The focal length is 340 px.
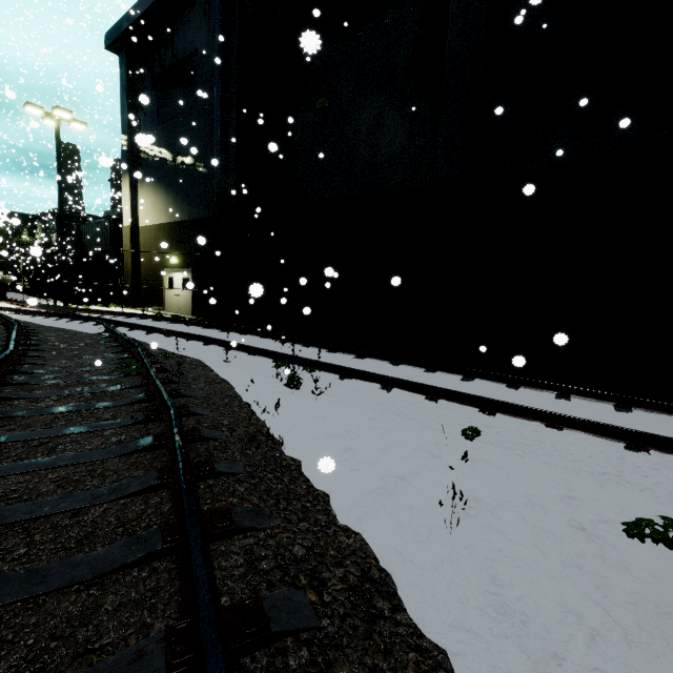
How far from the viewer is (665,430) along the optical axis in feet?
15.9

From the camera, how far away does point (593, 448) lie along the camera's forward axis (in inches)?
159

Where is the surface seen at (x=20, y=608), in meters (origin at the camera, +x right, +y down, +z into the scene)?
(-1.61, 1.38, 1.71)

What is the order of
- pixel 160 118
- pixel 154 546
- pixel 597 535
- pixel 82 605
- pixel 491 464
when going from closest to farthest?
pixel 82 605 → pixel 154 546 → pixel 597 535 → pixel 491 464 → pixel 160 118

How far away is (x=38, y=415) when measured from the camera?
4043mm

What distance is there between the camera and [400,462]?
12.0 ft

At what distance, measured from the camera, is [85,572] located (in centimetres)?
192

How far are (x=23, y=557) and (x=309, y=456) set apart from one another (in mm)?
2276

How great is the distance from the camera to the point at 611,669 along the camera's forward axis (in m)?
1.68

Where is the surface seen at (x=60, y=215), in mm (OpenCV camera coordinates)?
(-14676, -6457, 17891)

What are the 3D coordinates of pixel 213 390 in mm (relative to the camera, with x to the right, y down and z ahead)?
(-2024, 895, 5559)

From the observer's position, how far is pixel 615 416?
5.25 metres

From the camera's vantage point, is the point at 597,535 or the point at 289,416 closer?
the point at 597,535

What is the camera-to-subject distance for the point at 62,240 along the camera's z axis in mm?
18094

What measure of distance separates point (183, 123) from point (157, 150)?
113 inches

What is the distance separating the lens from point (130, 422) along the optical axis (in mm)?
3914

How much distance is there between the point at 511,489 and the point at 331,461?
1.76 meters

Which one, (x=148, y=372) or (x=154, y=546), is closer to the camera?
(x=154, y=546)

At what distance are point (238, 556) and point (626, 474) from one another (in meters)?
3.99

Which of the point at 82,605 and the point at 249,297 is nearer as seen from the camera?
the point at 82,605

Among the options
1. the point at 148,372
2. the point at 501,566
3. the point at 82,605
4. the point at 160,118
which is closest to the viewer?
the point at 82,605

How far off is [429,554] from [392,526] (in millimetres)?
351

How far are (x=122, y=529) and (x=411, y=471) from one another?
251 cm
